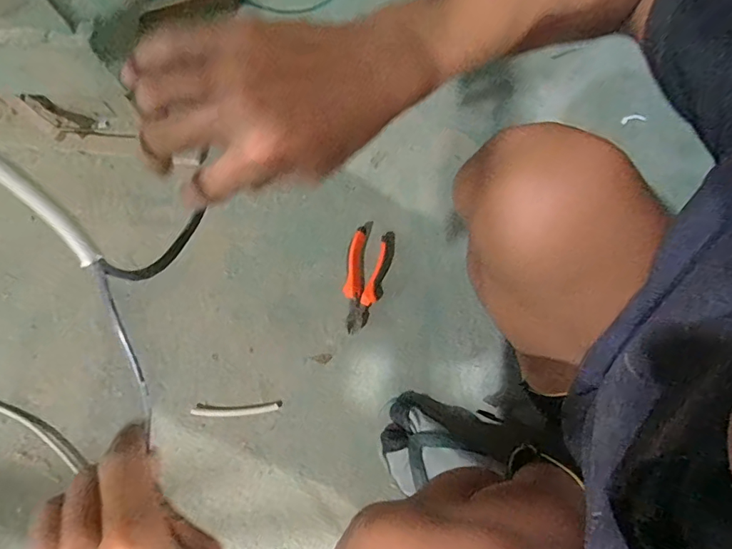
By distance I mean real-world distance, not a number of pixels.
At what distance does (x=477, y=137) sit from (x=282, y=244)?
34.2cm

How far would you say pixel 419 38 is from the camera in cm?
25.5

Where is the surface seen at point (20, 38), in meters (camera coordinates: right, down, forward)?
(-0.422, -0.288, 0.576)

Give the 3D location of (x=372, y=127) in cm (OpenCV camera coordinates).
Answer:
(0.3, -8.1, 26.0)

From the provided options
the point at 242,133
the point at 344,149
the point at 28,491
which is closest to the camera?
the point at 242,133

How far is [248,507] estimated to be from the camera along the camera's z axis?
650 millimetres

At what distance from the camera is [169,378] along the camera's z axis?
67.7 centimetres

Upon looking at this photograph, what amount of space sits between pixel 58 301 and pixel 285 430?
0.40m

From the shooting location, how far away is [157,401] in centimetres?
66.7

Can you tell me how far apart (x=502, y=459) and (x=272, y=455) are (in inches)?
12.30

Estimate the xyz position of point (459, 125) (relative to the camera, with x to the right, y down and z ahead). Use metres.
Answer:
(0.140, -0.224, 0.711)

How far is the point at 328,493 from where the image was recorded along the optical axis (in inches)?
25.46

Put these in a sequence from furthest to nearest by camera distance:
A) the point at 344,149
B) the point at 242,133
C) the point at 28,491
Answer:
the point at 28,491, the point at 344,149, the point at 242,133

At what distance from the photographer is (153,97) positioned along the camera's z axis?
0.24 metres

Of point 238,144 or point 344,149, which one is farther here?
point 344,149

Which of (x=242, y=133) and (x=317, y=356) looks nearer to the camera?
(x=242, y=133)

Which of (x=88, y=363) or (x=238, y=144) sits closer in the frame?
(x=238, y=144)

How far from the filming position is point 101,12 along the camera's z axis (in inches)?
23.75

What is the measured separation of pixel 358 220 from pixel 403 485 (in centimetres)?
38.4

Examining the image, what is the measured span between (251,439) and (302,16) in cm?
75.6

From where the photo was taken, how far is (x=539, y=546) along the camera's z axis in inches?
9.75

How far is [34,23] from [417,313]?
0.60 m

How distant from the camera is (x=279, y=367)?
0.69 meters
